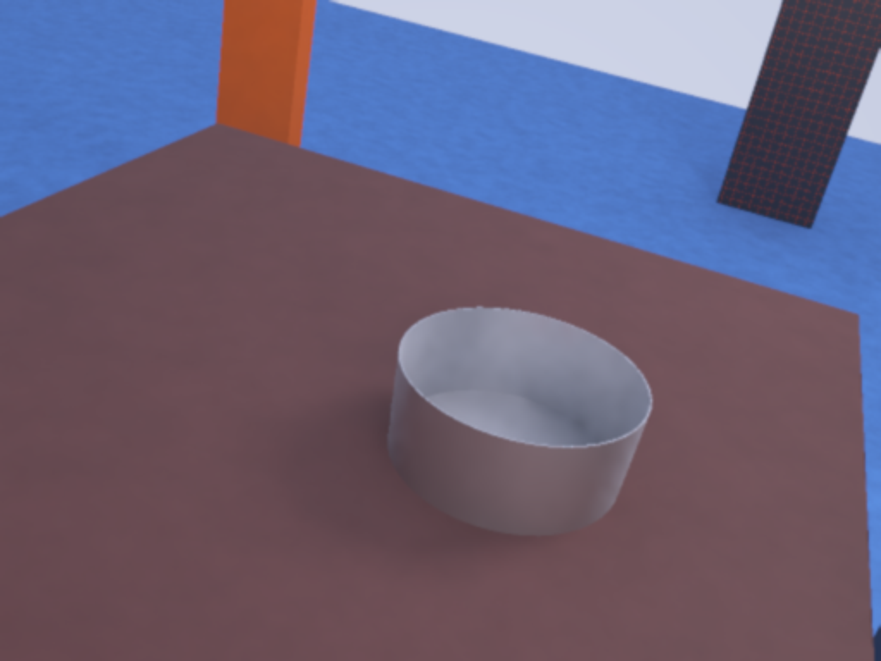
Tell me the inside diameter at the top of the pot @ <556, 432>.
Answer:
roughly 21.5 cm
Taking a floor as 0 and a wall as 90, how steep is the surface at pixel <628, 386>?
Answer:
roughly 88°
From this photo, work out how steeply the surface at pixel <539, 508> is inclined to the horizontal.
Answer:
roughly 87°
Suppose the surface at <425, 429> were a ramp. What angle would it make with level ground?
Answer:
roughly 88°
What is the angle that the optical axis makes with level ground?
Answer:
roughly 28°
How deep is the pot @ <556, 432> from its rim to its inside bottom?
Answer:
roughly 8.9 cm
